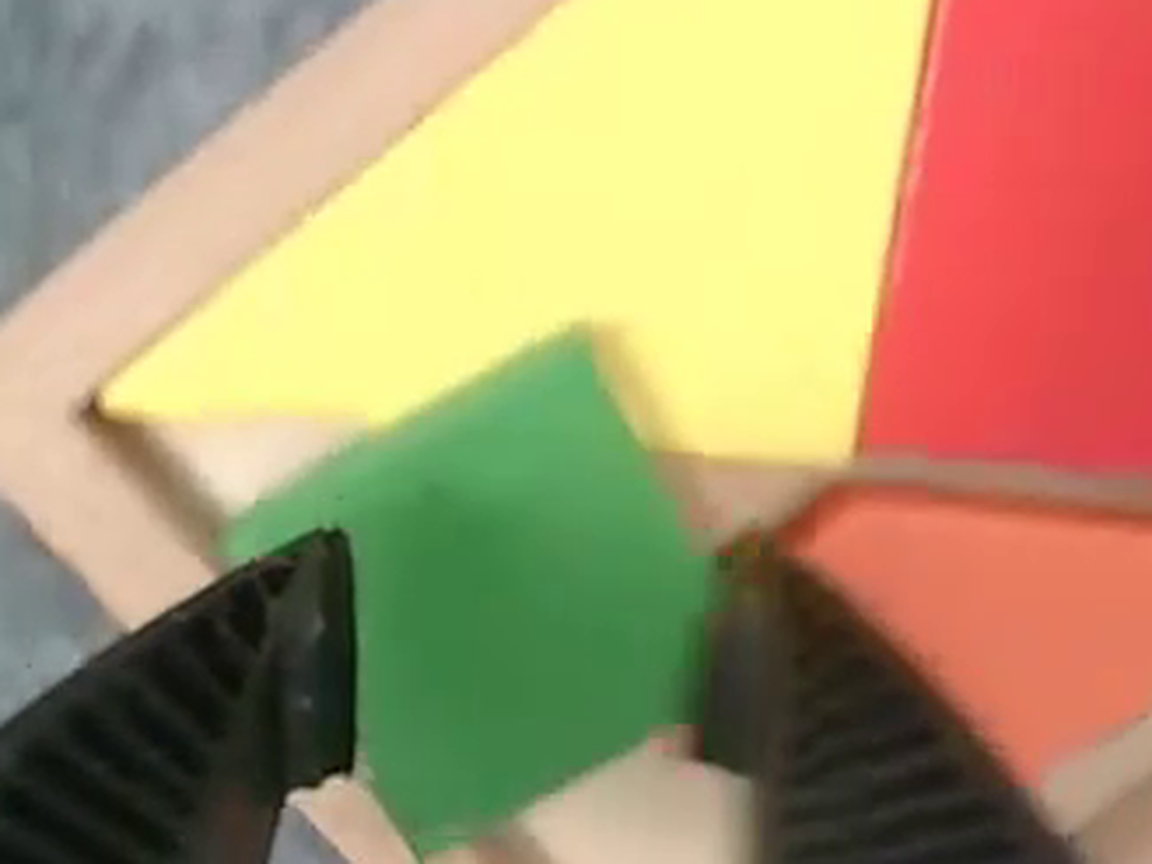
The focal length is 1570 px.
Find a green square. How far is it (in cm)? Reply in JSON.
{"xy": [495, 582], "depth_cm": 13.8}
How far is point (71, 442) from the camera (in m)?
0.138
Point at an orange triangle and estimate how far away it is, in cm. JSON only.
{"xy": [1055, 596], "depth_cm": 14.7}
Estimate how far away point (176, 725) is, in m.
0.102
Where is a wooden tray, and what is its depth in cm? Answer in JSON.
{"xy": [460, 33], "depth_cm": 13.2}
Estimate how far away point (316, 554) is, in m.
0.118
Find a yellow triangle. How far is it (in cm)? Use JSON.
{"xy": [705, 162], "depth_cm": 13.6}
